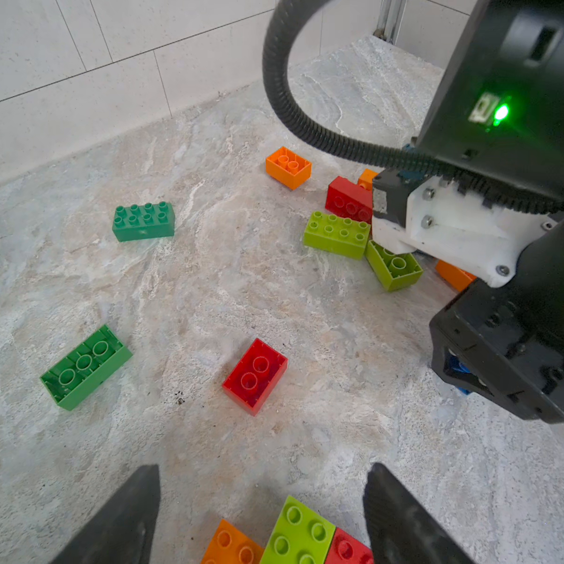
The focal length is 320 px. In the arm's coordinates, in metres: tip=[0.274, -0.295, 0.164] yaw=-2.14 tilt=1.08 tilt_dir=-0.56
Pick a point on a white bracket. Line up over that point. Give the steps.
White bracket: pixel (453, 229)
Spot straight below the gripper: (270, 505)
Gap right in the picture ≈ 0.102 m
Gap up in the picture ≈ 0.108 m
Picture right, in the arm's axes = (cos(yaw), sin(yaw)) = (cos(-2.14), sin(-2.14)) = (-0.539, -0.842)
Picture up, in the arm's axes = (-sin(yaw), cos(yaw)) = (0.842, -0.539)
Move = gap right × picture right + gap up × picture up = 0.102 × (-0.539, -0.842) + 0.108 × (0.842, -0.539) = (0.036, -0.144) m
Target = tip + move = (0.274, -0.295) + (0.036, -0.144) = (0.310, -0.439) m
Length of the move = √(0.036² + (-0.144)²) = 0.148 m
Lined up before moving (within 0.02 m)? 0.148 ≥ 0.02, so no
